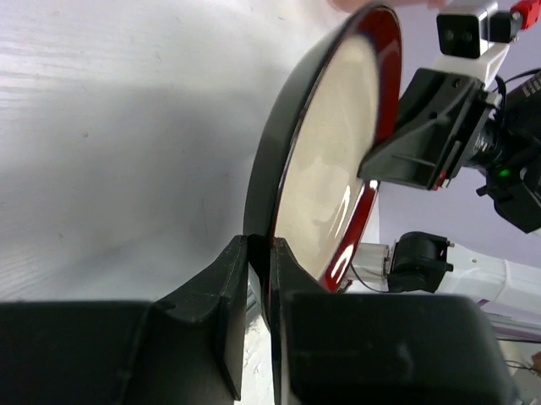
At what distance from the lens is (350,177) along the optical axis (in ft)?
0.85

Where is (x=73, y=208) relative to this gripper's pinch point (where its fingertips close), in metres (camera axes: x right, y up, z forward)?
(-0.103, 0.015, 0.028)

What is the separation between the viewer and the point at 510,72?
0.63 metres

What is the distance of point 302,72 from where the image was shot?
0.13 meters

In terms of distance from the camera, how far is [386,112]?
0.26m

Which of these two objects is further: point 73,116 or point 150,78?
point 150,78

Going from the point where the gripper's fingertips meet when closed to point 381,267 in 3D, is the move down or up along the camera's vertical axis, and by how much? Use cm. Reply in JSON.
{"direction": "down", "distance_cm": 7.8}

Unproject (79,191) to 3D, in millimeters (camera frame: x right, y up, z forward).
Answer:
(-107, 9, 180)

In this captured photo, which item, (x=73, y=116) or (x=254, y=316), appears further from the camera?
(x=254, y=316)

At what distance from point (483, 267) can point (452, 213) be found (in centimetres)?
33.5

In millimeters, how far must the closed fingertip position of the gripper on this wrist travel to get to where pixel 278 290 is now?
66

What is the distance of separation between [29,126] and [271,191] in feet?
0.42

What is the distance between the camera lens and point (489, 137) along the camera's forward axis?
311 mm

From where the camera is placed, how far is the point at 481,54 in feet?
0.91

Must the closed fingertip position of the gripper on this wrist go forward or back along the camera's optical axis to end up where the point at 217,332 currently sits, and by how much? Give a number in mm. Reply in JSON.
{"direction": "back", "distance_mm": 89}

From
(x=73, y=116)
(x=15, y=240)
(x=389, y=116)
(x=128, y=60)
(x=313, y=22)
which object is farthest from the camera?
(x=313, y=22)

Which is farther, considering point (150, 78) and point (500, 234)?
point (500, 234)

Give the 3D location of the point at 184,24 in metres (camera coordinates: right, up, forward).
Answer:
(-0.067, 0.139, 0.249)

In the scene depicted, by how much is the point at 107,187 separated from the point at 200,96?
0.11m

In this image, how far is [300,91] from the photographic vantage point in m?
0.13

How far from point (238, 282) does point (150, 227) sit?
0.15 meters

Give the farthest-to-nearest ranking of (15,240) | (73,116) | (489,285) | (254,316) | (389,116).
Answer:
(489,285), (254,316), (389,116), (73,116), (15,240)

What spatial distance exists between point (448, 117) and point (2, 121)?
30.3 cm

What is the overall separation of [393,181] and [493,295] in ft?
0.95

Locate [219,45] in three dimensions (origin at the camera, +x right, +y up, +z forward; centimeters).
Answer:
(-4.7, 14.1, 28.6)

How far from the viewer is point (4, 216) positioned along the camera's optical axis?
150mm

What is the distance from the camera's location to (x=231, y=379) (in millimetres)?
80
